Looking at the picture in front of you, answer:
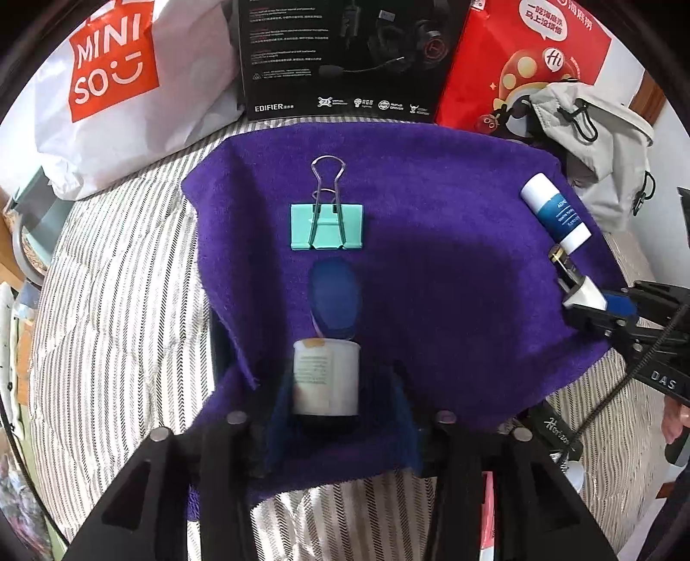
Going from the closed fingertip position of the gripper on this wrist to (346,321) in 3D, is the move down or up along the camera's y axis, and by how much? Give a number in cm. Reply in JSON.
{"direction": "up", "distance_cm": 2.6}

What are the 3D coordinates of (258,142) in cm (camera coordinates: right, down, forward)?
(-5.7, -10.9, 15.5)

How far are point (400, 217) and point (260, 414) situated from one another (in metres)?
0.149

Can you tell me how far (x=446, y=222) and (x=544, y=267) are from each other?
0.318ft

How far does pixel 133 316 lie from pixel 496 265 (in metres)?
0.251

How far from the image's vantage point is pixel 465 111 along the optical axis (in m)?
0.217

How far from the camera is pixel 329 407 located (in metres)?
0.096

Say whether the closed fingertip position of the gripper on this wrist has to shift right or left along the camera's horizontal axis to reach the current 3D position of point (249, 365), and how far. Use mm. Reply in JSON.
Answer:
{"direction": "left", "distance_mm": 36}

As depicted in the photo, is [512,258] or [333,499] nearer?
[333,499]

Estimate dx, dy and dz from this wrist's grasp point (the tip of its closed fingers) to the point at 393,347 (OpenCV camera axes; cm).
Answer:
(2.7, -1.0, 0.3)

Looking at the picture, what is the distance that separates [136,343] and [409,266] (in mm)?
178

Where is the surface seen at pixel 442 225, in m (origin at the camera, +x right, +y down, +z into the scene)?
(0.072, -0.052, 0.173)

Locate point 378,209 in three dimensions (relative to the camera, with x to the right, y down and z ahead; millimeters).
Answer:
(26, -61, 172)

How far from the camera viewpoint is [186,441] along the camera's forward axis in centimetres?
6.6

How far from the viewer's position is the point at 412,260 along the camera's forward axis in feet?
0.516

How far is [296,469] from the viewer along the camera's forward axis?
0.339ft

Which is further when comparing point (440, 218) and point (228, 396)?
point (440, 218)

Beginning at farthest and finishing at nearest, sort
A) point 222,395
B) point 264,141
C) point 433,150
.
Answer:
point 433,150 → point 264,141 → point 222,395

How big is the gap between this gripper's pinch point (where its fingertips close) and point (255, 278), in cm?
6.4

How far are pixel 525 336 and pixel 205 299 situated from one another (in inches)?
8.06

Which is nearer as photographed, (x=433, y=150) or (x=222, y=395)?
(x=222, y=395)

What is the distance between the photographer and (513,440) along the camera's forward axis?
0.198ft

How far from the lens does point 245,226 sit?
14.0 centimetres

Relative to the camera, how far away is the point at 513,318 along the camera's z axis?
148 millimetres

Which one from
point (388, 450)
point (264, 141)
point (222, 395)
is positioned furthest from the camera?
point (264, 141)

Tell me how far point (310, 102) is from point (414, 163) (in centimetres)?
12.9
